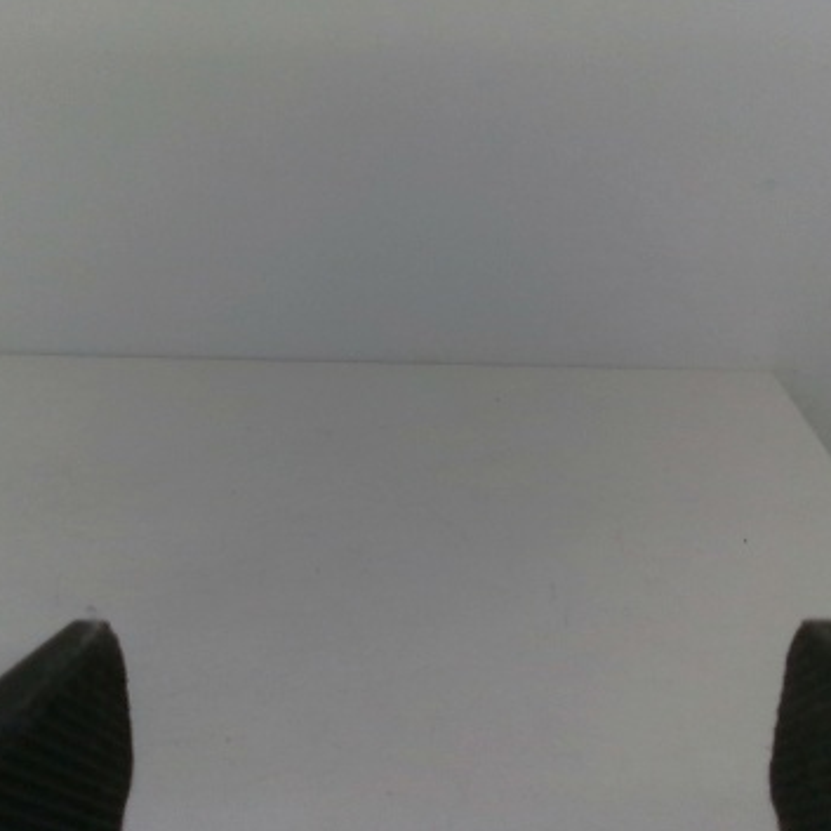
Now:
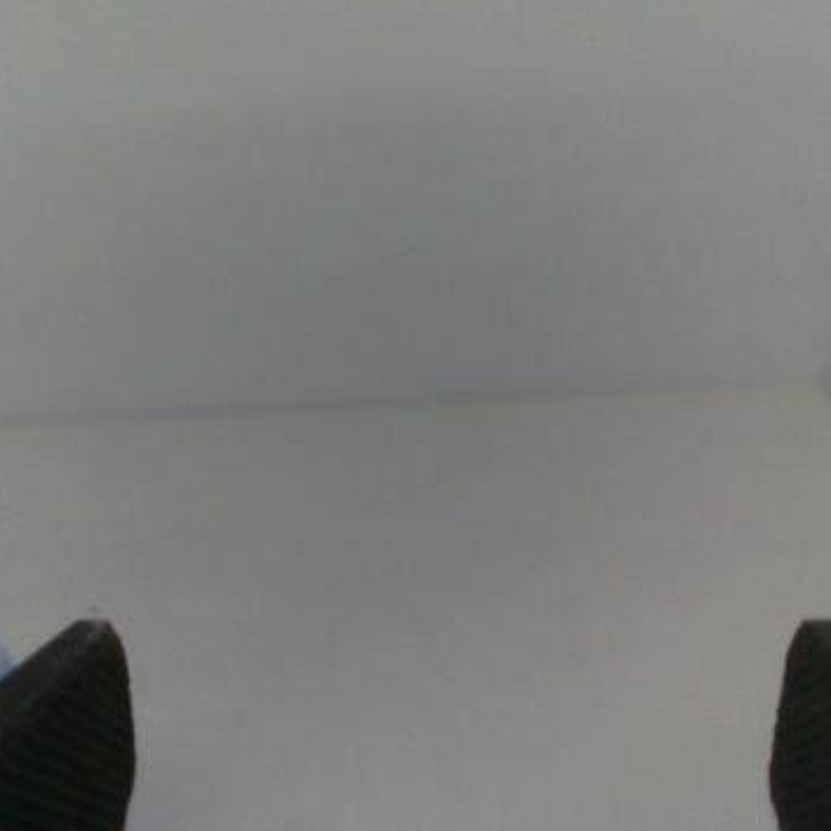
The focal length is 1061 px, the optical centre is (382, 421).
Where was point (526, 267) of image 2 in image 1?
[490, 232]
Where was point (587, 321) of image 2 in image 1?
[548, 293]
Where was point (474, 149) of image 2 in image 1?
[446, 105]
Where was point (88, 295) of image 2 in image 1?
[38, 229]
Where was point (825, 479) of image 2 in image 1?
[777, 457]
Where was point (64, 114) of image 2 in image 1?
[27, 35]
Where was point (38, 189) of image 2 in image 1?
out of view
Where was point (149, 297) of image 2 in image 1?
[102, 236]
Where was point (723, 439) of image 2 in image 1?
[678, 415]
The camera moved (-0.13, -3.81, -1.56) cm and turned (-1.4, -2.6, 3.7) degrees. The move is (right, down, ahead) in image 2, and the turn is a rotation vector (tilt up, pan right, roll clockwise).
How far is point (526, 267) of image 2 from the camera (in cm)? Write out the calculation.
Same point in image 1: (490, 232)
Lens distortion: small
With the camera's turn undone = (490, 232) rotated by (1.4, 2.6, -3.7) degrees = (526, 196)
Parallax in y = 196 − 267 = -71 px
Pixels from centre = 196 − 421 = -225 px
Depth = (focal length × move down − pixels from centre × move ahead) / parallax = (1061 × (-3.81) − (-225) × (-1.56)) / (-71) = (-4042.41 − 351) / (-71) = -4393.41 / (-71) = 61.9 cm
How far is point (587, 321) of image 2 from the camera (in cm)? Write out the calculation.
Same point in image 1: (548, 293)
Lens distortion: small
With the camera's turn undone = (548, 293) rotated by (1.4, 2.6, -3.7) degrees = (589, 253)
Parallax in y = 253 − 321 = -68 px
Pixels from centre = 253 − 421 = -168 px
Depth = (focal length × move down − pixels from centre × move ahead) / parallax = (1061 × (-3.81) − (-168) × (-1.56)) / (-68) = (-4042.41 − 262.08) / (-68) = -4304.49 / (-68) = 63.3 cm
